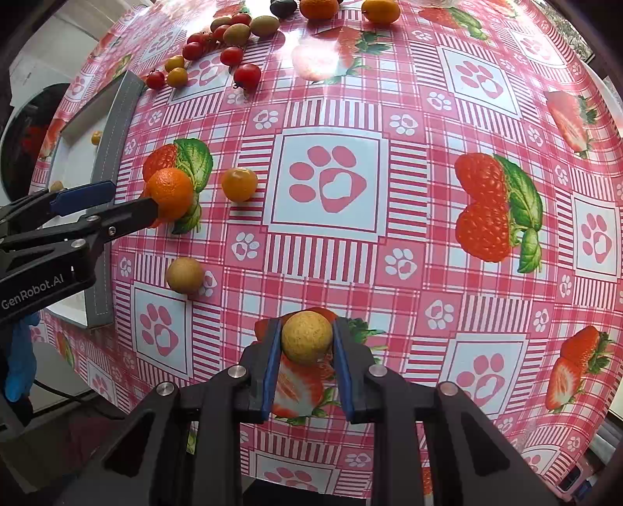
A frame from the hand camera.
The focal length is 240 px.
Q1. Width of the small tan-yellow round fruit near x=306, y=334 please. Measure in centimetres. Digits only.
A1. 2.4

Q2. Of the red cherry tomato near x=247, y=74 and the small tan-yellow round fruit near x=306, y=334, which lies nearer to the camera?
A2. small tan-yellow round fruit

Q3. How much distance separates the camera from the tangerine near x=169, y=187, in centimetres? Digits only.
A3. 13.6

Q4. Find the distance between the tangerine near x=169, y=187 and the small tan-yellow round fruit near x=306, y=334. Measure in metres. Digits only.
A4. 0.128

